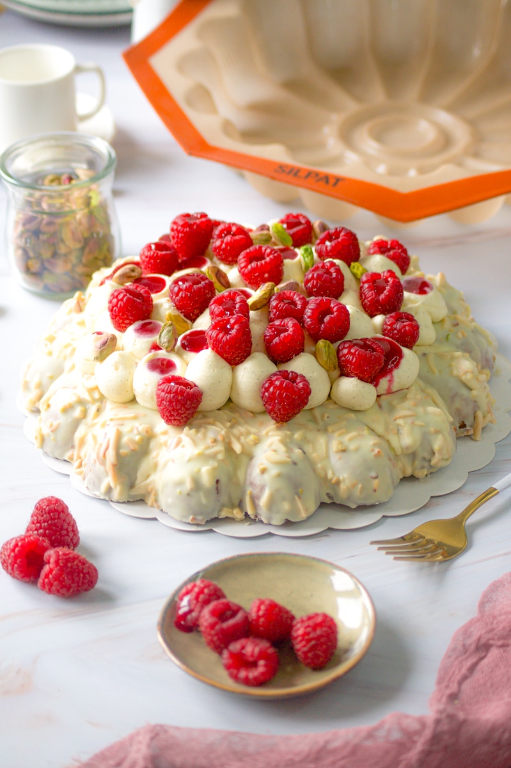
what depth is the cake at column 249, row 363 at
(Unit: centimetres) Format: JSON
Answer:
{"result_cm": 61.2}
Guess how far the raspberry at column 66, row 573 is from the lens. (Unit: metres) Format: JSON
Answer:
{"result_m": 0.567}
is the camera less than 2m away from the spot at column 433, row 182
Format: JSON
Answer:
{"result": true}
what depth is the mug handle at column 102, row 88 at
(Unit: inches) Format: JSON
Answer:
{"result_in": 34.5}
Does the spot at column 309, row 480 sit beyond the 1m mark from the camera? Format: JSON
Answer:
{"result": false}
